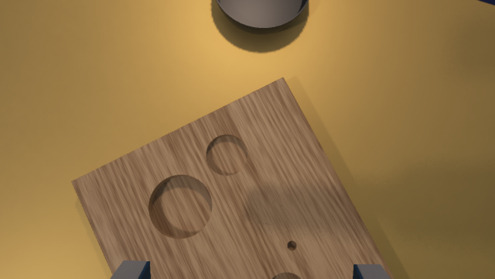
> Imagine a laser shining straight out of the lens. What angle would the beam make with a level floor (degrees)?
80
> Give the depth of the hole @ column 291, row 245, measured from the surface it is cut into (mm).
6
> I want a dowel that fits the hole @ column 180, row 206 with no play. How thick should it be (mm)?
37
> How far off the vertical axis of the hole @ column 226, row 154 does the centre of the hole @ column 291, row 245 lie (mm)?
66
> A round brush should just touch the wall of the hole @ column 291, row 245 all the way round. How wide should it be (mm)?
6
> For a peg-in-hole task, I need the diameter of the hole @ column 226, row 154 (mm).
25
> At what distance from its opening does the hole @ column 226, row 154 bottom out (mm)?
6
